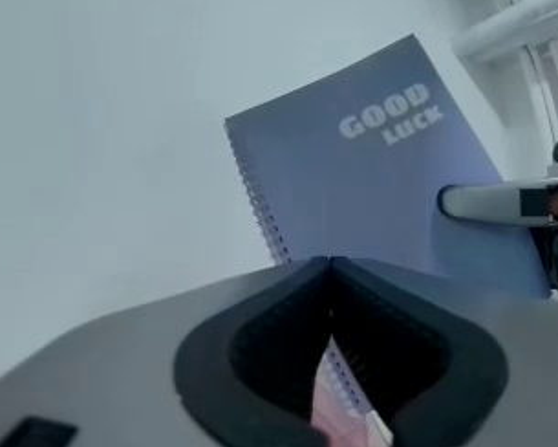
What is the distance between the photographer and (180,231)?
2.255 feet

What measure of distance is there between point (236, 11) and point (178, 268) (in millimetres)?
773

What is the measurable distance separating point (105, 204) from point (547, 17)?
1.969m

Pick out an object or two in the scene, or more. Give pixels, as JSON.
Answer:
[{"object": "notebook", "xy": [370, 163]}]

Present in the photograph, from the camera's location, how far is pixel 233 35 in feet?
2.350

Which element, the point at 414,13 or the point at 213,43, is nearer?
the point at 213,43

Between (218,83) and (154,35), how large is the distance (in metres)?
0.231

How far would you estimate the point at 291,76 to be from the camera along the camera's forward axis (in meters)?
0.797

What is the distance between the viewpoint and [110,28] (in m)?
0.582

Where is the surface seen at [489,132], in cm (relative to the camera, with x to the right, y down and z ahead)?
(123.7, -45.2, 128.6)

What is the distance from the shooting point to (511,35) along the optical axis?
0.931 meters

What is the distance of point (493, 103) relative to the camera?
1.333 meters

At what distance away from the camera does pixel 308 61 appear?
2.688ft

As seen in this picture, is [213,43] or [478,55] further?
[478,55]

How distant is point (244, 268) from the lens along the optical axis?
0.749 meters

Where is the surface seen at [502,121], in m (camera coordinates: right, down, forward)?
(1.456, -0.562, 1.368)

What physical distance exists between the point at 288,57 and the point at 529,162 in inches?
64.55
